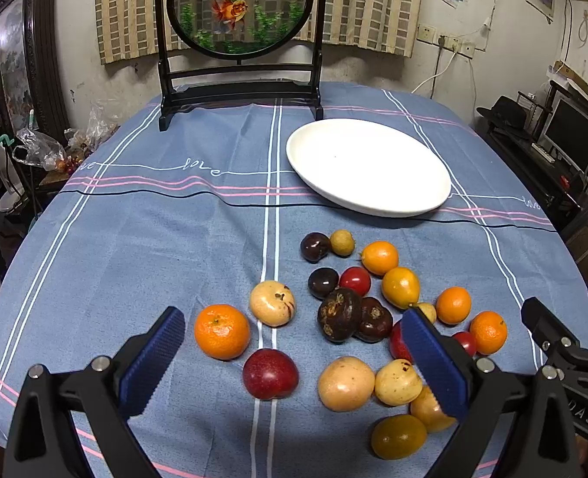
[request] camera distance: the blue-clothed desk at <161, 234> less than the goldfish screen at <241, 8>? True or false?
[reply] true
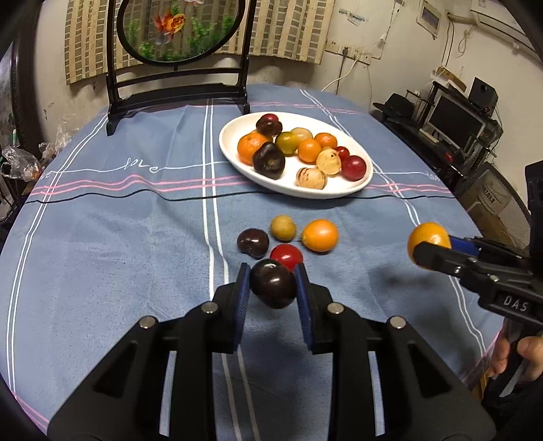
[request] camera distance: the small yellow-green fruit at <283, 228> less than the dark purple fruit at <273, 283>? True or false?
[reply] false
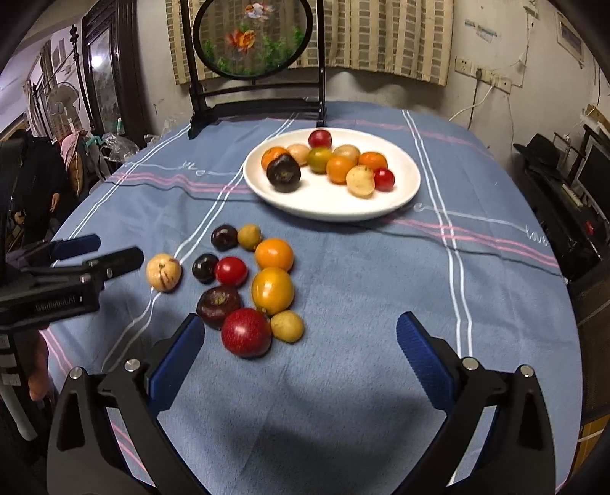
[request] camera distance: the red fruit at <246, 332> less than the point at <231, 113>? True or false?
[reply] true
